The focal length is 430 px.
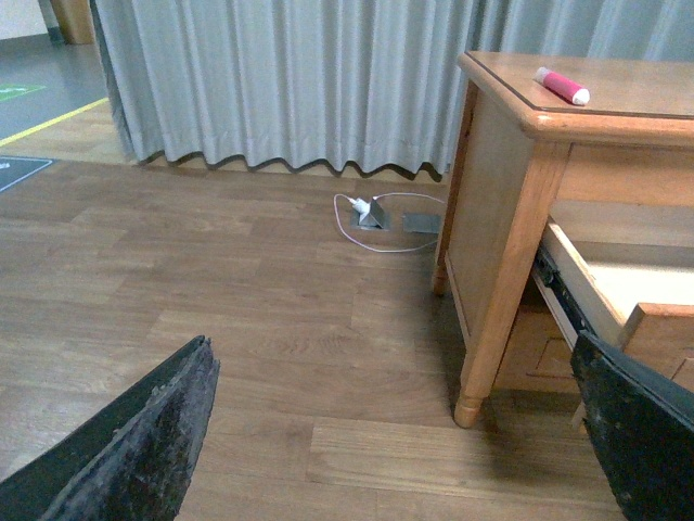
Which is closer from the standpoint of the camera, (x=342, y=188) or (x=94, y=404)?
(x=94, y=404)

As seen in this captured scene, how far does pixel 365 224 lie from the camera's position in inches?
50.92

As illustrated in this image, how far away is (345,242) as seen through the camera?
47.36 inches

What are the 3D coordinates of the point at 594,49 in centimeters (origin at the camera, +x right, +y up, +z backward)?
(76.7, 67.2, -132.3)

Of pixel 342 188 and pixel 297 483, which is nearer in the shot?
pixel 297 483

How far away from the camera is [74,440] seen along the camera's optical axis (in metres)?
0.067

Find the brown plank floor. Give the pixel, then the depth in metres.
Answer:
(218, 282), 1.032 metres

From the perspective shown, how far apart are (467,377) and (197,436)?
1.990ft

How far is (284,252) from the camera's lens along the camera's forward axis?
1.149m

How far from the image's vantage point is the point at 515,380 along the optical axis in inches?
24.76

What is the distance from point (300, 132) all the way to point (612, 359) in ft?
5.069

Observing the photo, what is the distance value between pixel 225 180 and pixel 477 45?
3.116 feet

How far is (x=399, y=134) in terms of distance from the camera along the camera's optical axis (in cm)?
153.9

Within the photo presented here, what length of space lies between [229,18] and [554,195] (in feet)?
4.159

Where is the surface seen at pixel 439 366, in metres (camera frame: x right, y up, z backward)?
(0.179, -0.190, -0.830)

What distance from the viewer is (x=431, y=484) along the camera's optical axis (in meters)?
0.628

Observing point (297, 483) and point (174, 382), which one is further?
point (297, 483)

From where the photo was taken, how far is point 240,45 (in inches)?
53.80
